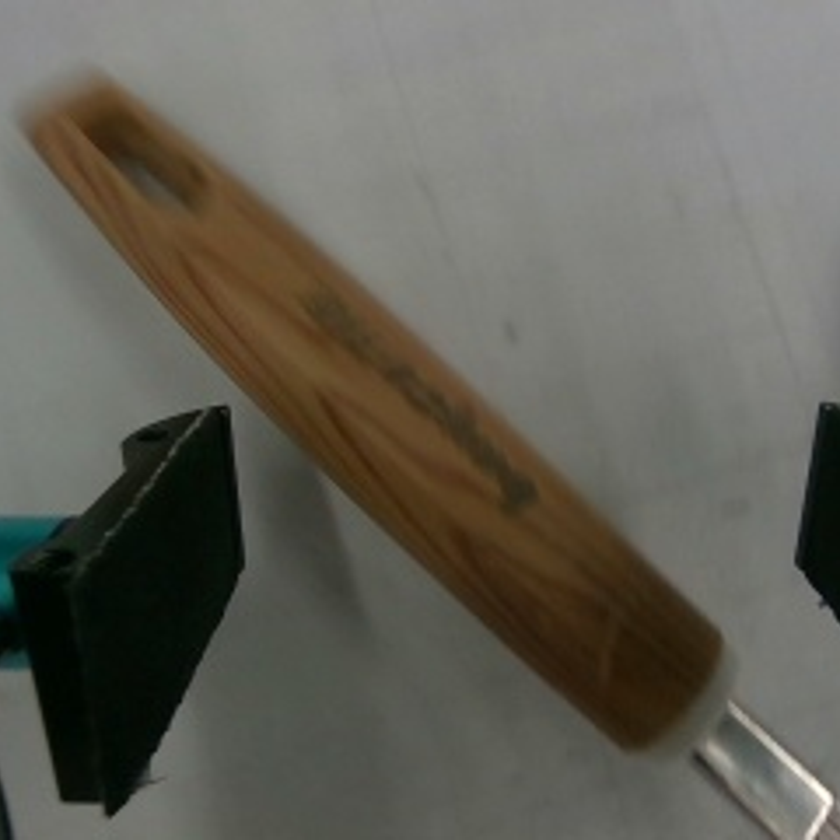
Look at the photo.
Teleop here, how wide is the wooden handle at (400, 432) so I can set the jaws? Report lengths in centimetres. I'd estimate 1.9 centimetres.
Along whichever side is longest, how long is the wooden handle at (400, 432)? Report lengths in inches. Around 4.5 inches long.
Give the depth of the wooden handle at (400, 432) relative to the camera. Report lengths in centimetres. The wooden handle at (400, 432) sits about 9.3 centimetres away.
